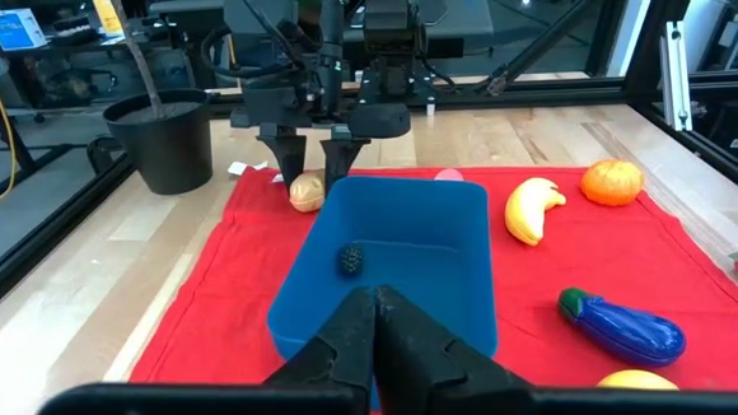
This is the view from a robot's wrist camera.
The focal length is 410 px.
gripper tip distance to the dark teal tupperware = 263 mm.
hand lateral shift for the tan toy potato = Left by 42 mm.
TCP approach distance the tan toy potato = 317 mm.
